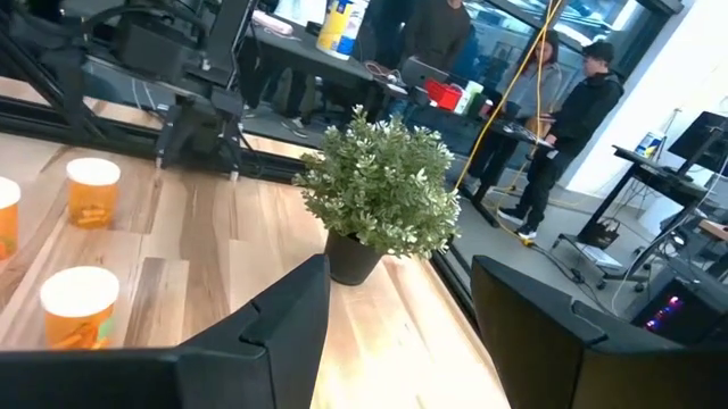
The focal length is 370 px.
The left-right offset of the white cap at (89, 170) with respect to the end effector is 0.31 m to the left.
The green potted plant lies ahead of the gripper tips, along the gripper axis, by 0.28 m.
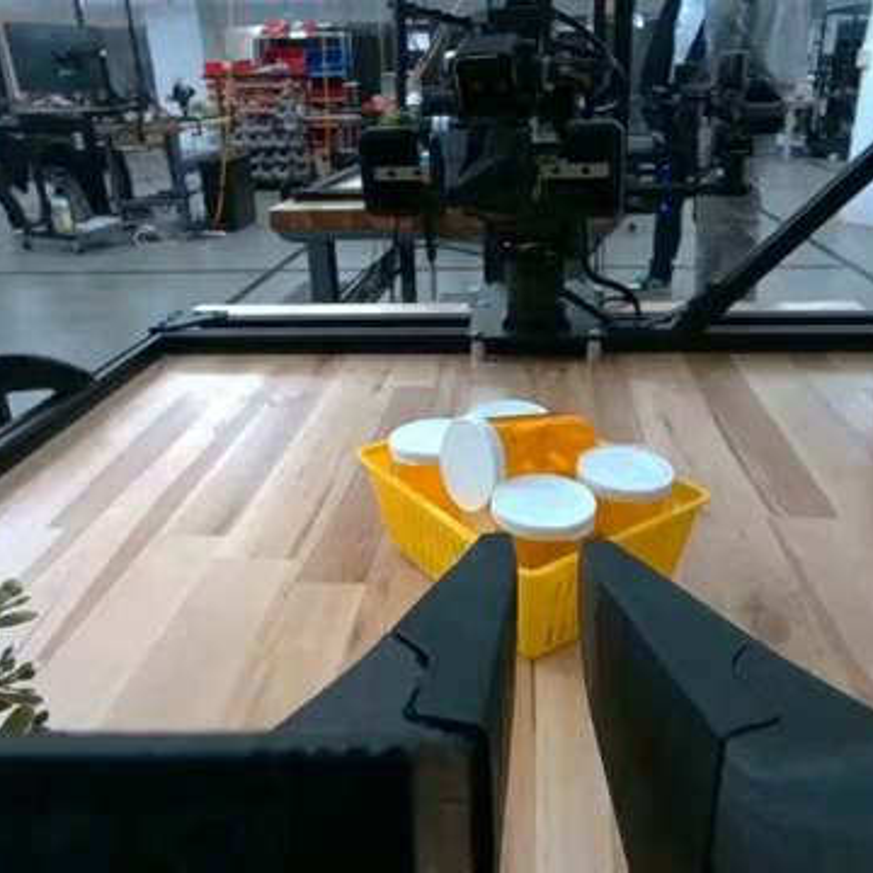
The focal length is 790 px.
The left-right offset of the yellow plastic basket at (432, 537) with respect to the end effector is 0.03 m to the left.
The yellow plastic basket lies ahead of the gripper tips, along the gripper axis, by 0.24 m.
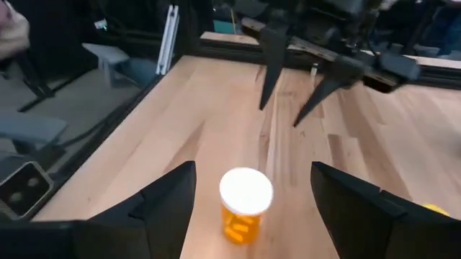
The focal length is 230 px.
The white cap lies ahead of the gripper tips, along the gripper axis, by 0.08 m.
